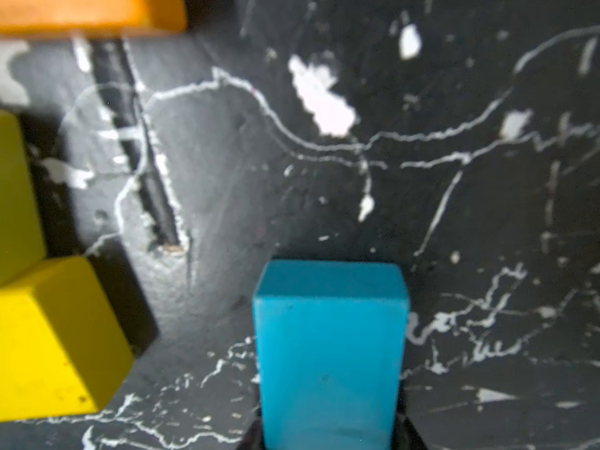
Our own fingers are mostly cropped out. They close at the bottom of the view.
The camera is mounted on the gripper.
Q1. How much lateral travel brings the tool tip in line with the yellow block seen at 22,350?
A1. 6.1 cm left, approximately.

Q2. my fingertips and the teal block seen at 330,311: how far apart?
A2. I'd put it at 5.1 cm.

